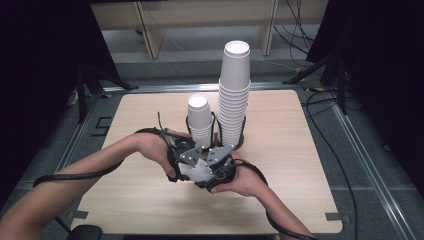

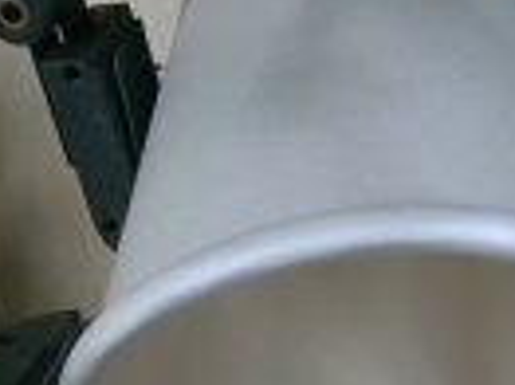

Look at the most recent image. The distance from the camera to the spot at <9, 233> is 9.7 inches.
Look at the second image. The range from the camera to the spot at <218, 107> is 3.2 inches.
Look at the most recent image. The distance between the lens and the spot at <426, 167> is 2.5 inches.
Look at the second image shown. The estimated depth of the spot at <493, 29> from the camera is 3.3 inches.
